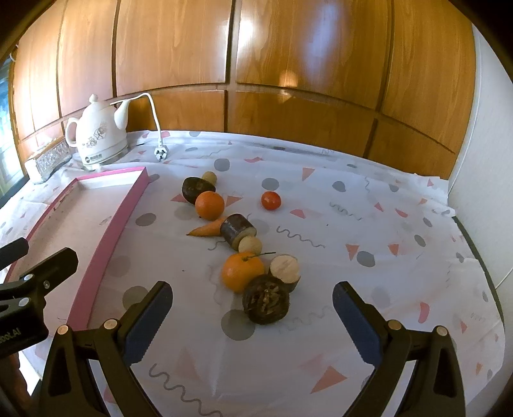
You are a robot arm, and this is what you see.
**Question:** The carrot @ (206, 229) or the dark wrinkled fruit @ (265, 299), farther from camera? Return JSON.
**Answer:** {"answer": "carrot"}

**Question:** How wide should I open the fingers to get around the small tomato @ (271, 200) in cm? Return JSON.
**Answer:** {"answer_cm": 3.1}

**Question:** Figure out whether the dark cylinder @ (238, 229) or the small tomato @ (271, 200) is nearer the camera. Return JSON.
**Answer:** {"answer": "dark cylinder"}

